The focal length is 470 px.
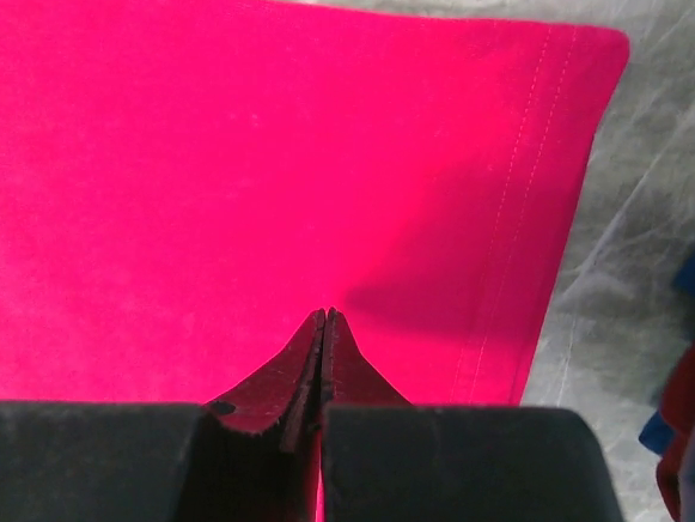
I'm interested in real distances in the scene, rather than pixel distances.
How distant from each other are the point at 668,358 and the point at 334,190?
0.137 m

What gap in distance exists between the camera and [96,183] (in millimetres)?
154

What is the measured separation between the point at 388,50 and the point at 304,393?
98 millimetres

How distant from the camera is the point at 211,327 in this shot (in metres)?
0.175

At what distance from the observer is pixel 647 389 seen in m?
0.178

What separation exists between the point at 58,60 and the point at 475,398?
0.598 ft

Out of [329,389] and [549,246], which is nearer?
[329,389]

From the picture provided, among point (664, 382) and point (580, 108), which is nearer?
point (580, 108)

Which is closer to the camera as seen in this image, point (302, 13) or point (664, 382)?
point (302, 13)

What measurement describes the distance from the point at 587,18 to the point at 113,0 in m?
0.131

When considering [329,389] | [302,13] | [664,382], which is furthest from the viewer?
[664,382]

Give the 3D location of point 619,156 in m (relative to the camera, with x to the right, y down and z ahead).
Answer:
(0.083, -0.032, 0.143)

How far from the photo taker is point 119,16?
5.19 inches

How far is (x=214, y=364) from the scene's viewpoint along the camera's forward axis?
18.1 cm

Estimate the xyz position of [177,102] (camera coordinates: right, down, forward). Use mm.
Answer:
(-52, -48, 142)

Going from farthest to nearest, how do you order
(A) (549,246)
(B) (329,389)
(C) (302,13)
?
(A) (549,246) > (C) (302,13) > (B) (329,389)

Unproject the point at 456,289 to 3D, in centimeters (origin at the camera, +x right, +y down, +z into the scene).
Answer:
(3.7, 1.0, 16.3)

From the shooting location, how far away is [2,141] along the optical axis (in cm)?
14.8

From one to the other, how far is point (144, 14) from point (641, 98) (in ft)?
0.474

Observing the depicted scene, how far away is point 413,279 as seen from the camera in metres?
0.162

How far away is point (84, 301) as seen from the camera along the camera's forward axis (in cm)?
17.2

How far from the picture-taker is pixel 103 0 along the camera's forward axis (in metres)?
0.130

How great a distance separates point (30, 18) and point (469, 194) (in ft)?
0.457
